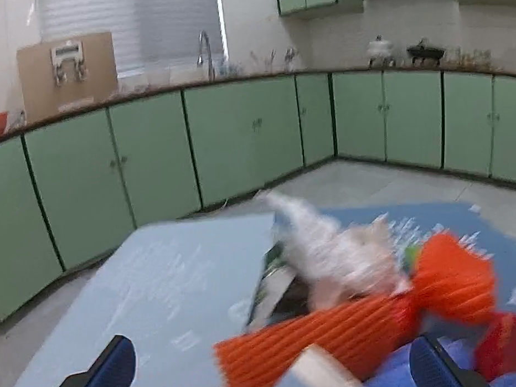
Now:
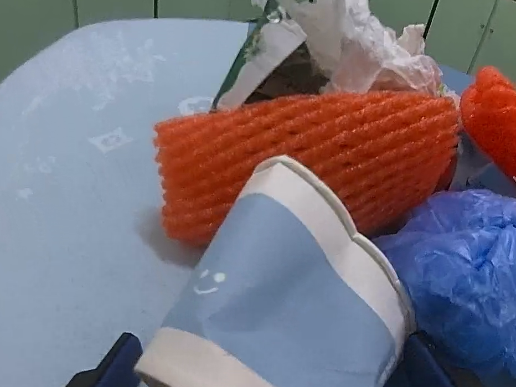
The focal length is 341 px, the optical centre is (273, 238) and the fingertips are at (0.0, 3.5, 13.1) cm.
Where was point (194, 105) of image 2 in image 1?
[239, 308]
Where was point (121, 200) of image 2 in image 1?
[201, 384]
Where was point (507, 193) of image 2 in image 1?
[450, 333]
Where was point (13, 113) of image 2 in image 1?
[104, 319]
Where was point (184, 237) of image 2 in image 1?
out of view
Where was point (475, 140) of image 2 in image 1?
[419, 306]
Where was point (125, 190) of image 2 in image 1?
[202, 378]
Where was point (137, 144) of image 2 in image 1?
[204, 342]
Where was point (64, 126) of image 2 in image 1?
[149, 331]
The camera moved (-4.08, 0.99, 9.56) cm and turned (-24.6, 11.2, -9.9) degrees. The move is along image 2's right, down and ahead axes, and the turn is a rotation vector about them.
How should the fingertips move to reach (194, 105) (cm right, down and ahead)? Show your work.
Match in image 1: (239, 308)
Lens distortion: too large to triangulate
Depth by eye ~ 22.6 cm
Right of the camera ~ -5.7 cm
Down from the camera ~ -9.5 cm
Offset = (right, down, depth) - fingertips = (-5.7, -9.5, 22.6) - (0.0, 3.5, 13.1) = (-5.7, -13.0, 9.5) cm
Is that point where the fingertips would close? no
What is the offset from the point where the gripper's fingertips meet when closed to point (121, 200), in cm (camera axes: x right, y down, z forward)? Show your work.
Match in image 1: (201, 384)
Lens distortion: too large to triangulate
Depth by eye ~ 16.1 cm
Right of the camera ~ -7.8 cm
Down from the camera ~ -1.9 cm
Offset = (right, down, depth) - fingertips = (-7.8, -1.9, 16.1) - (0.0, 3.5, 13.1) = (-7.8, -5.4, 3.0) cm
Is that point where the fingertips would close? no
